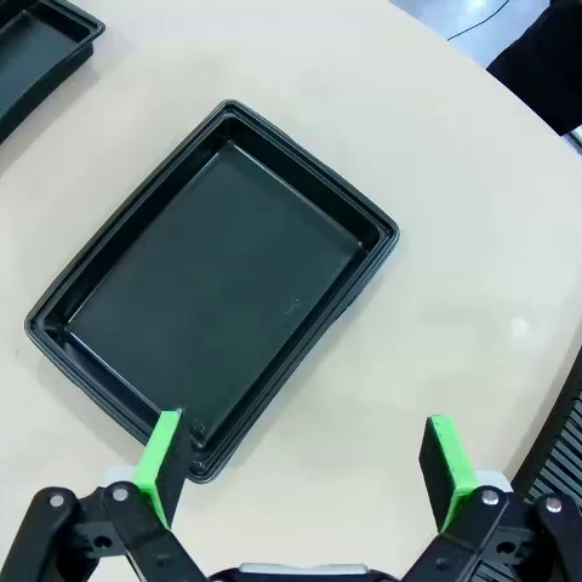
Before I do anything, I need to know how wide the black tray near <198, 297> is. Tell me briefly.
13.4 cm, roughly.

